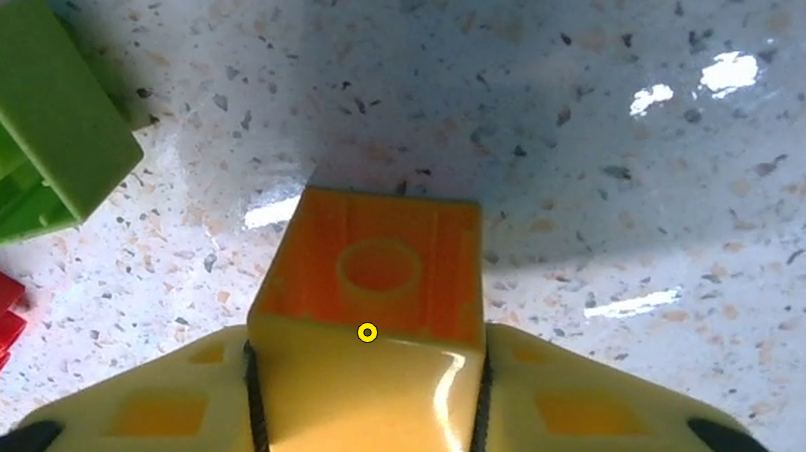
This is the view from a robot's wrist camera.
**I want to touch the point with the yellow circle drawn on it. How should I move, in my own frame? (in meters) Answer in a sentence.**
Expressed in the hand's own frame, the displacement to the point with the yellow circle drawn on it is 0.001 m to the left, 0.017 m up and 0.012 m back.

